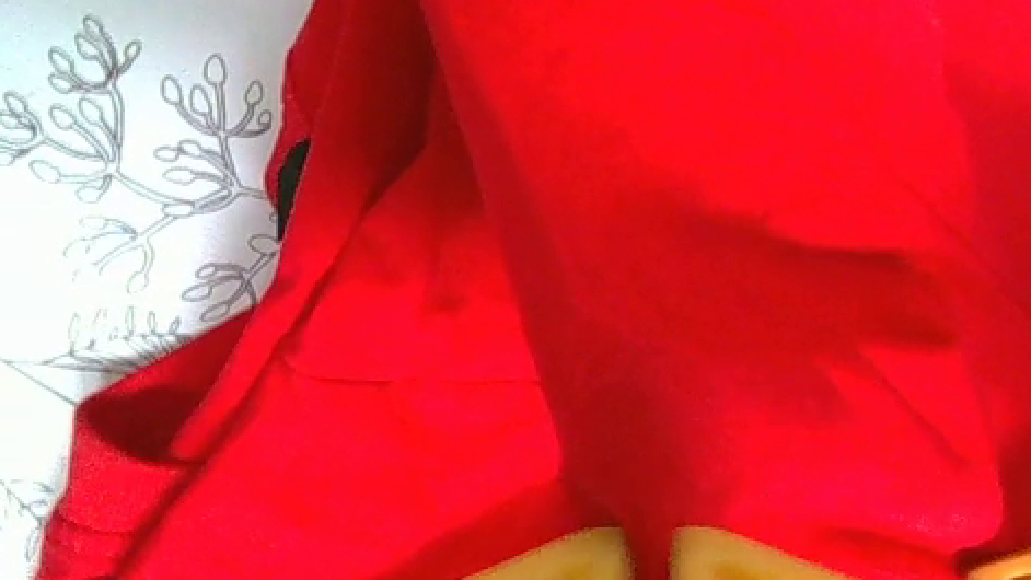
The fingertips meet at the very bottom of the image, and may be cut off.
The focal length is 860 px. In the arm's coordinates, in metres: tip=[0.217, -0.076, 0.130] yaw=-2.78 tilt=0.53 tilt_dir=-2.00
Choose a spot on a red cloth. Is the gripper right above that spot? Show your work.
Red cloth: at (771, 191)
Spot straight below the gripper: (468, 375)
Offset right in the picture ≈ 0.069 m
Offset up in the picture ≈ 0.039 m
Picture right, in the arm's axes = (cos(yaw), sin(yaw)) = (cos(-2.78), sin(-2.78)) = (-0.935, -0.354)
Picture up, in the arm's axes = (-sin(yaw), cos(yaw)) = (0.354, -0.935)
Move = offset right × picture right + offset up × picture up = 0.069 × (-0.935, -0.354) + 0.039 × (0.354, -0.935) = (-0.051, -0.061) m
New position = tip + move = (0.217, -0.076) + (-0.051, -0.061) = (0.166, -0.137) m
Distance to move = √((-0.051)² + (-0.061)²) = 0.080 m
Lined up (within 0.02 m)? 0.080 ≥ 0.02, so no
